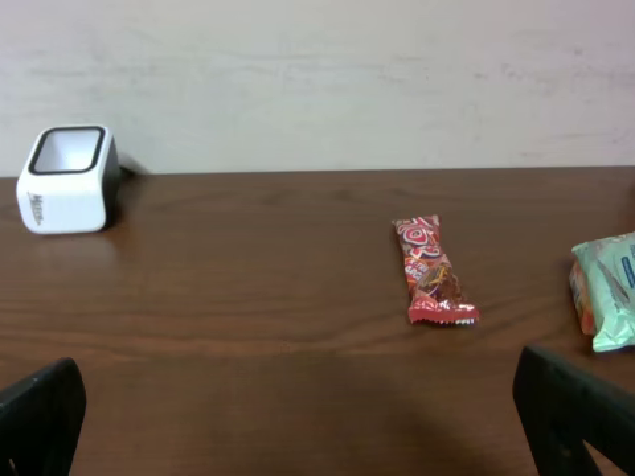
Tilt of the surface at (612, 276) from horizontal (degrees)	30°
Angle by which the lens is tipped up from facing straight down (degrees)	58°
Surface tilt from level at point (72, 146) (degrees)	21°
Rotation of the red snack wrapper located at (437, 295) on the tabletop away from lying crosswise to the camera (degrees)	88°
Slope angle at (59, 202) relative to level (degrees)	88°
